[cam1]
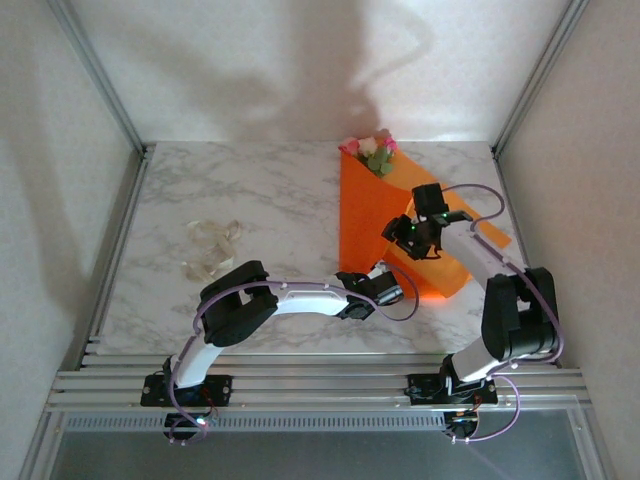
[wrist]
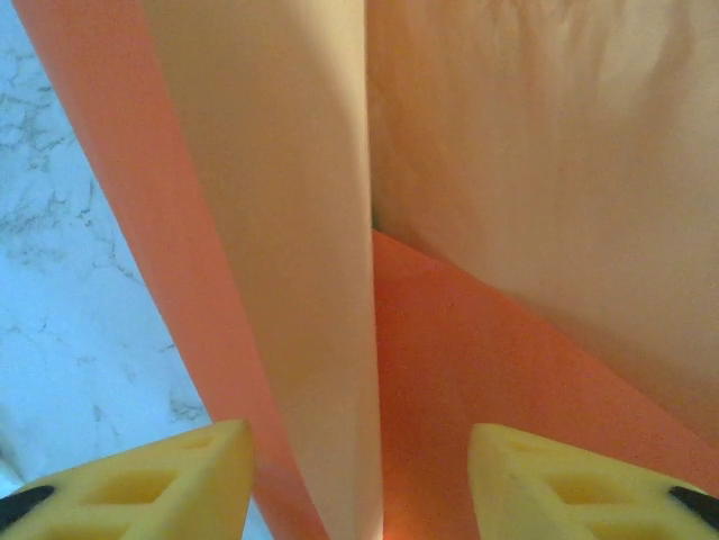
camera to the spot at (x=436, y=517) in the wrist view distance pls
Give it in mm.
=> 188
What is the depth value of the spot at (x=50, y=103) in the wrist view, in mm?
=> 243
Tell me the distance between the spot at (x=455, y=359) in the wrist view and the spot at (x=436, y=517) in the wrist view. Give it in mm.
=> 75
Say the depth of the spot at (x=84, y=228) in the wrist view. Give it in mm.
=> 256
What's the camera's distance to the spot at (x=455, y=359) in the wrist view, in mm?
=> 166
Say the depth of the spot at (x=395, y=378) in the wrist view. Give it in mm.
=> 180
